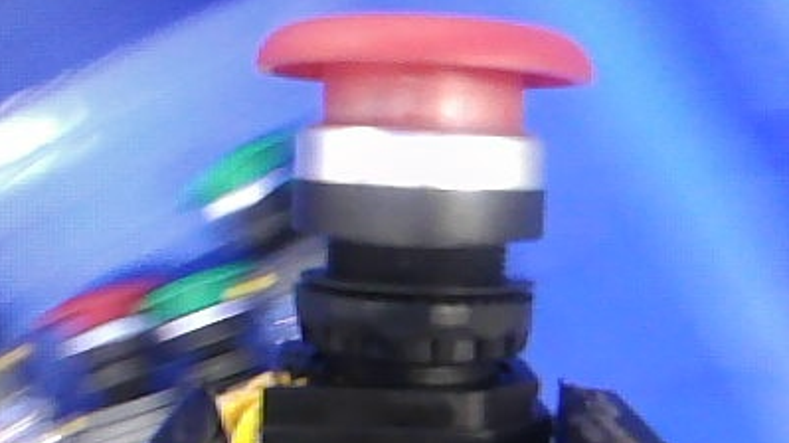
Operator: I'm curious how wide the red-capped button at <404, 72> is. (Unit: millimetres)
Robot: about 12 mm
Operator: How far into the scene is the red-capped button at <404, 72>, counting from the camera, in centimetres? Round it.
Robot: about 10 cm
